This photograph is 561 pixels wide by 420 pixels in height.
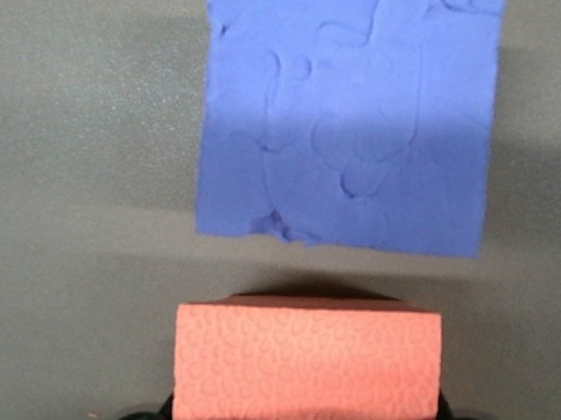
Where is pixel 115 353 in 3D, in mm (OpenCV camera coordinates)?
(-55, 48, 187)

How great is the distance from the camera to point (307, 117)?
111mm

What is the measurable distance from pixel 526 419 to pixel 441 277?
0.058 meters

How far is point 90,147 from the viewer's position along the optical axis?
17.9 centimetres

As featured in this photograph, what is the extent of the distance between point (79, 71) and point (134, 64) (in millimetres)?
18

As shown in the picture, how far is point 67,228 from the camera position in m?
0.184

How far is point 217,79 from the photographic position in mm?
111

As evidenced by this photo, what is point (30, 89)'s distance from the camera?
179mm

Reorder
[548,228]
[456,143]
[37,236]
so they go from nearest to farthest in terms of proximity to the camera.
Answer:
[456,143] → [548,228] → [37,236]

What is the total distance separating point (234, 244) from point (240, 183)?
66mm

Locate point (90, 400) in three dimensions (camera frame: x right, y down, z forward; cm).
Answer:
(-6.4, 6.5, 19.1)

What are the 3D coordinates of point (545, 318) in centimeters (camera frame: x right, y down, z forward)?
(8.8, 3.6, 16.6)

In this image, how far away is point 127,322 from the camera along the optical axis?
0.185 meters

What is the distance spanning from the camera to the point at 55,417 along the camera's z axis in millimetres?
193

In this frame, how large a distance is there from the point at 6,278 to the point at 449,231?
0.151m

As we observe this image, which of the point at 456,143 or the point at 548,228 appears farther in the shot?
the point at 548,228

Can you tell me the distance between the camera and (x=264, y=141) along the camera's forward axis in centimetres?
11.2

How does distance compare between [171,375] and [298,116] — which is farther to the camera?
[171,375]

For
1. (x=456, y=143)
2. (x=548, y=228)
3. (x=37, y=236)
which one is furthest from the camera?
(x=37, y=236)

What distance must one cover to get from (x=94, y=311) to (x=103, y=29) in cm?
9.2

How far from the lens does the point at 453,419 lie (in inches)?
4.57

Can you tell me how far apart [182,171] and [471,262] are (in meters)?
0.099

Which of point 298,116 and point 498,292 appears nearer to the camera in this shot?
point 298,116
